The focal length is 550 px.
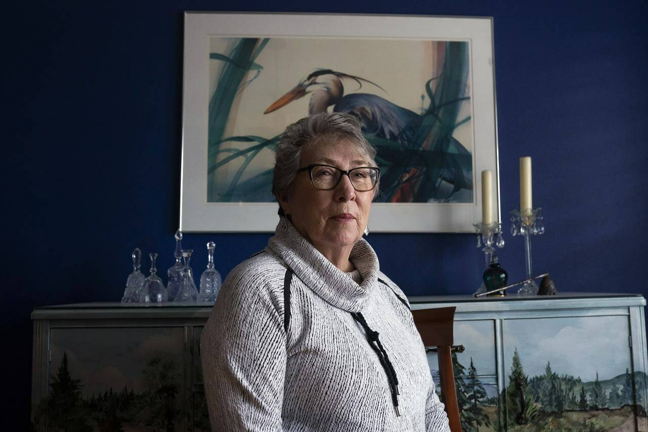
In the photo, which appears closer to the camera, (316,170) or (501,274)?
(316,170)

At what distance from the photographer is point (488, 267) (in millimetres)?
2623

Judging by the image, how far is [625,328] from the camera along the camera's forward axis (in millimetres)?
2154

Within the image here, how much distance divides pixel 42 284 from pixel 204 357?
66.0 inches

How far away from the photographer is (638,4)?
2838 mm

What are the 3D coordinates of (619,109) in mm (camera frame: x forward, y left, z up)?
(2783, -1491, 536)

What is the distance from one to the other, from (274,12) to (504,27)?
116 cm

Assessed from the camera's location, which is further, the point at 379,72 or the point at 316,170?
the point at 379,72

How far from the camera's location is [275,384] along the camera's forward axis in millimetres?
1153

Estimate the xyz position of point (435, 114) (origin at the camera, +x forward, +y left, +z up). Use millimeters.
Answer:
(2689, -542, 496)

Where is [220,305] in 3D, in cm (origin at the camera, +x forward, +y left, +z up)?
(122, 23, -20)

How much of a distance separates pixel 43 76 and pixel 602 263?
283cm

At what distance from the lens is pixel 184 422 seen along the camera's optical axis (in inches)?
77.2

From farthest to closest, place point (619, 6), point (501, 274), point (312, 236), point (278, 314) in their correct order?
point (619, 6), point (501, 274), point (312, 236), point (278, 314)

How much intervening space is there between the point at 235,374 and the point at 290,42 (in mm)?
1935

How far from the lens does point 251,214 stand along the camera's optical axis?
2.57 m

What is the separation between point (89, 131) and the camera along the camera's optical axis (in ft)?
8.51

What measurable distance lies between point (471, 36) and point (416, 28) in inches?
10.8

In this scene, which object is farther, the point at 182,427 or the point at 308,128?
the point at 182,427

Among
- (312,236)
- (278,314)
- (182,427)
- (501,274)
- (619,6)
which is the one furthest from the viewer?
(619,6)

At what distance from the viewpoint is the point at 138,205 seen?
2.57 metres

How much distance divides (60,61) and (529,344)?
2428 mm

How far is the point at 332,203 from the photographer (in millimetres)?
1405
